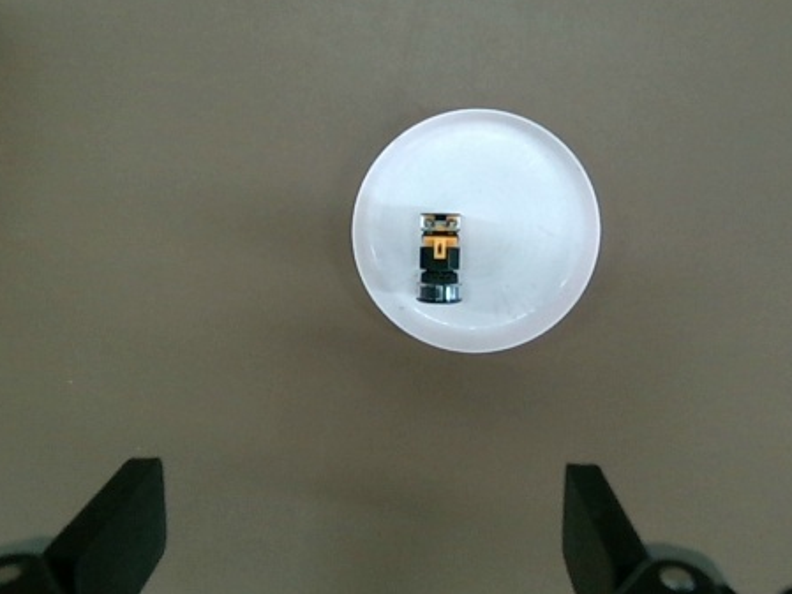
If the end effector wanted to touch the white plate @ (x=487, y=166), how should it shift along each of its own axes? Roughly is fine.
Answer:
Right: 7 centimeters, up: 7 centimeters and forward: 36 centimeters
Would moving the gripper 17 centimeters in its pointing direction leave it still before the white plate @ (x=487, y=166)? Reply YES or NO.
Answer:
YES
